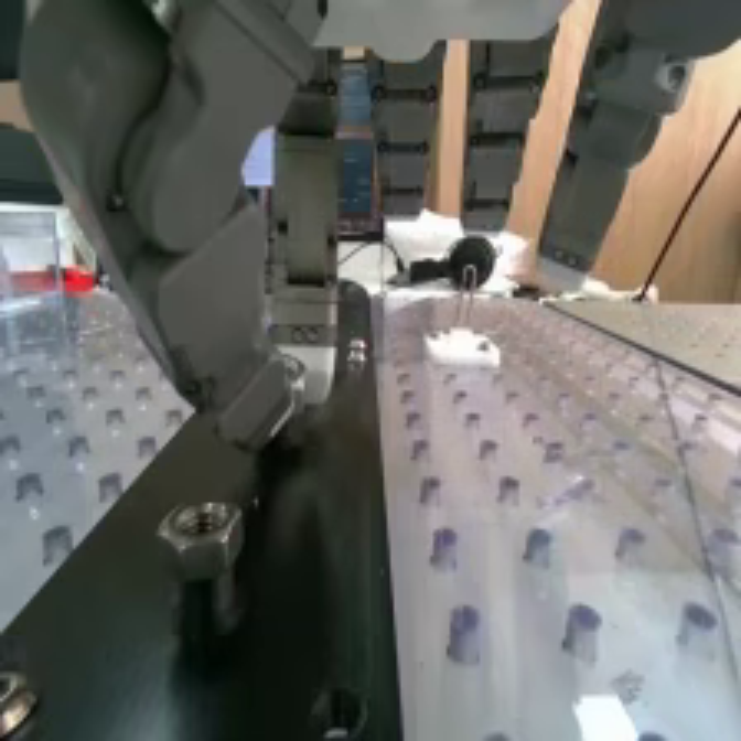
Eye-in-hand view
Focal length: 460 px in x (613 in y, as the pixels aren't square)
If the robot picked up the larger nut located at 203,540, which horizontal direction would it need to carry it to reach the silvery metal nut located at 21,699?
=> Left.
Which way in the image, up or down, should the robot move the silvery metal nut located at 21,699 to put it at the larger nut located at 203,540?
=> Up.
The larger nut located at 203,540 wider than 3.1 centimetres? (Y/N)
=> N.
